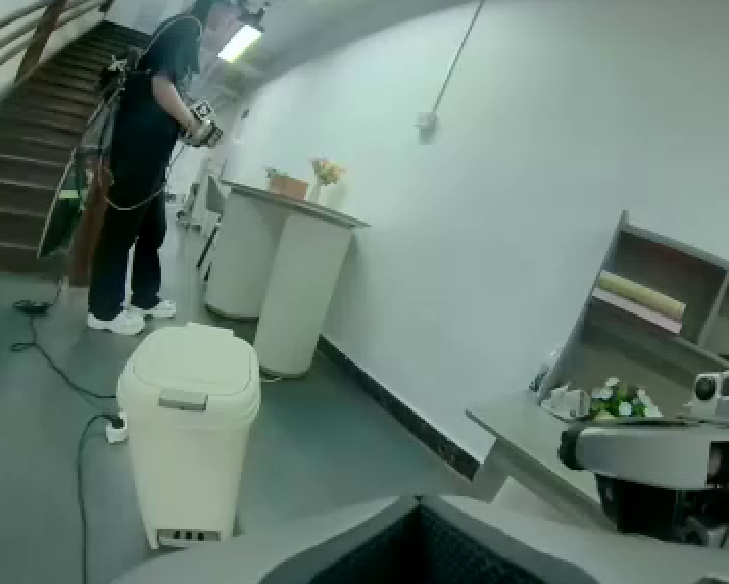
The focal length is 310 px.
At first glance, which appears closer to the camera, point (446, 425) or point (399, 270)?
point (446, 425)

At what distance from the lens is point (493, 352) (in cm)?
105.2

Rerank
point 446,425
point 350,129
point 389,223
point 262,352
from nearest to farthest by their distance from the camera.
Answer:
point 446,425 < point 262,352 < point 389,223 < point 350,129

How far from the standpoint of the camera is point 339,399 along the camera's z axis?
1.396 metres

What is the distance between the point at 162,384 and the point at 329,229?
1.010 m

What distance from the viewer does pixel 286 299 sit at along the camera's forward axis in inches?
54.24

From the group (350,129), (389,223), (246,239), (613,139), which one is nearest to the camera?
(613,139)

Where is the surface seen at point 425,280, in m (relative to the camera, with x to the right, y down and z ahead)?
(0.269, -0.053, 1.354)

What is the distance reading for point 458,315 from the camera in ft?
3.923

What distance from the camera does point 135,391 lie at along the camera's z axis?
0.394m

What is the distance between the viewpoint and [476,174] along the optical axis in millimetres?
1237

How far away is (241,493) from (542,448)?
2.598 ft

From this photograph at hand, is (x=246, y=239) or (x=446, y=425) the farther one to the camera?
(x=246, y=239)

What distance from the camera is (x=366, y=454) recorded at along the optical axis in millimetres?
1057

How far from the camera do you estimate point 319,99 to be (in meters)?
2.568

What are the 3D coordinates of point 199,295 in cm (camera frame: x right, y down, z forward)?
(-120.0, -0.1, 218.3)

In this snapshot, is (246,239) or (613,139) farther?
(246,239)

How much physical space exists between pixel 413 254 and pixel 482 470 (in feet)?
3.344

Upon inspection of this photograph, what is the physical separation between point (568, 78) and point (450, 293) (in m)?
1.024

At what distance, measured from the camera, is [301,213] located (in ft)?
4.321

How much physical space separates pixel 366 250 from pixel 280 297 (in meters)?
0.554

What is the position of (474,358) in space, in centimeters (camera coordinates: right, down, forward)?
(41.9, 25.1, 110.5)

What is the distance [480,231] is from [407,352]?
0.619 metres
